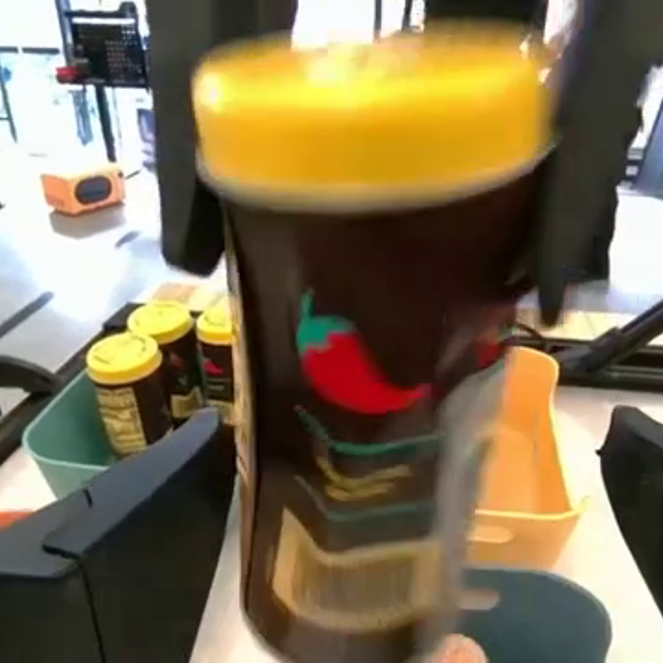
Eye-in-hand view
> How far should I advance the hand so its fingertips are level with the teal bin located at [65, 439]? Roughly is fine. Write numbers in words.
Twenty-seven centimetres.
> What lateral and vertical jog brings the TCP onto the line toward the orange bin located at [527, 476]? Roughly is fine. Write numbers in words.
Right: twelve centimetres and down: twenty-one centimetres.
> Does the lid located at [122, 356] lie left or right of the jaws?
Left.
> Tell me which way, left or right, the TCP should go for the teal bin located at [65, 439].
Left.
